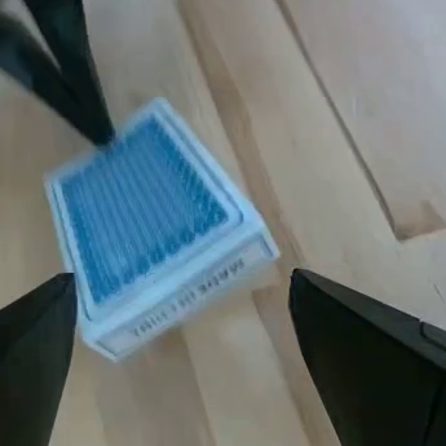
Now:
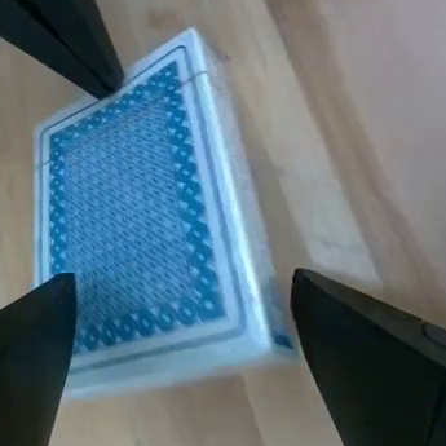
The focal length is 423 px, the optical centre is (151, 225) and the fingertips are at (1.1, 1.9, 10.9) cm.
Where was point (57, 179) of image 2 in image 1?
[72, 210]
